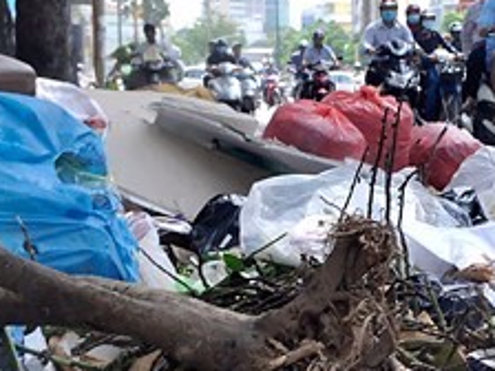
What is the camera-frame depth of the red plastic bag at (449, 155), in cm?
661.7
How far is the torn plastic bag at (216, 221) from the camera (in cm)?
501.6
